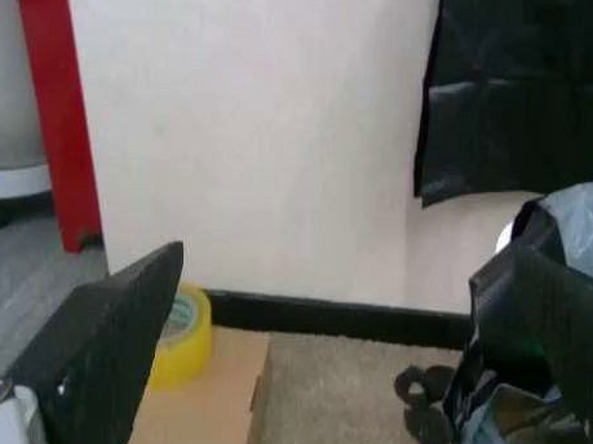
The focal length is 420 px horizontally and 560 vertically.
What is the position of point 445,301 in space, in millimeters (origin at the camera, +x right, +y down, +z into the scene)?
(235, 95, 642)

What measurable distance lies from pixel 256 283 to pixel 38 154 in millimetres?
559

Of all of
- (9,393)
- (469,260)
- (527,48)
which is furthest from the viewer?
(469,260)

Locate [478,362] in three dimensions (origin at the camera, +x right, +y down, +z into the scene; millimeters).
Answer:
(110, 64, 243)

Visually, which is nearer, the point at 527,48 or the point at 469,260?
the point at 527,48

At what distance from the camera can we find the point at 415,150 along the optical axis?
578 mm

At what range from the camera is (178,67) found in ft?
1.894

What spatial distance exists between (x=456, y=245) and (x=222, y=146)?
0.359 meters

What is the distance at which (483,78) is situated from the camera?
493mm

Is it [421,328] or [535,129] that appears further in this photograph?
[421,328]

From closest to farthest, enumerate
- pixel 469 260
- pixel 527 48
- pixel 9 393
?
pixel 9 393, pixel 527 48, pixel 469 260

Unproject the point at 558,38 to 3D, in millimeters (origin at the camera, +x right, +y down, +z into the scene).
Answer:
(305, -160, 481)

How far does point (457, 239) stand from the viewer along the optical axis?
2.000 feet

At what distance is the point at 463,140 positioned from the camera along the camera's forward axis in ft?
1.685

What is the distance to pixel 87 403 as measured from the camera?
7.8cm

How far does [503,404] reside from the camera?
0.236 meters

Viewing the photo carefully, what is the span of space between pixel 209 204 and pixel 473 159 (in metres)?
0.372

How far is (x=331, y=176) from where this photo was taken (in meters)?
0.600

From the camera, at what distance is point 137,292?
0.098 metres

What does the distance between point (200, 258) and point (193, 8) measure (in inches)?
10.71

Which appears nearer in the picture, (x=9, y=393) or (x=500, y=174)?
(x=9, y=393)

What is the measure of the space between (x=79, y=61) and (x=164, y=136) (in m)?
0.132

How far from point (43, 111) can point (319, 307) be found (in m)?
0.549
